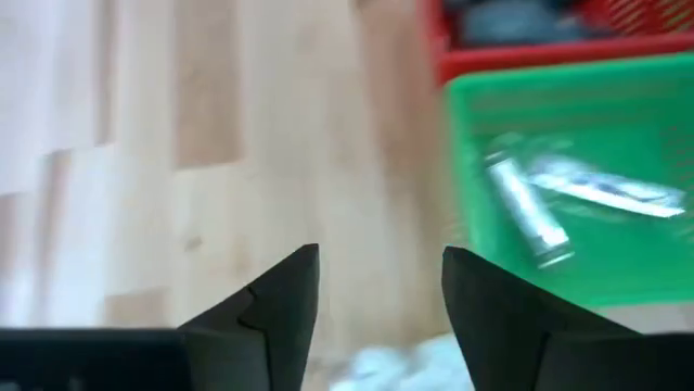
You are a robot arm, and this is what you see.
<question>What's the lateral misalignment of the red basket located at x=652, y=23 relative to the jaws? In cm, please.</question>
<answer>right 17.3 centimeters</answer>
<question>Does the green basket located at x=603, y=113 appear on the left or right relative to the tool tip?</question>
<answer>right</answer>
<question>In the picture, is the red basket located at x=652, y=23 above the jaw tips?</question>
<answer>yes</answer>
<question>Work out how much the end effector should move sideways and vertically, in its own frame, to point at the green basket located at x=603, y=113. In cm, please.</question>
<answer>right 13.6 centimeters, up 3.0 centimeters</answer>
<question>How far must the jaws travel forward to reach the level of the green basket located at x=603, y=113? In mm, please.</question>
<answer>about 109 millimeters</answer>
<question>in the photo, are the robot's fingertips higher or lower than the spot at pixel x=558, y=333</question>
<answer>higher</answer>
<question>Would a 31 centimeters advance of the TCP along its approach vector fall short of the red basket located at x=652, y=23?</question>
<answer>no</answer>
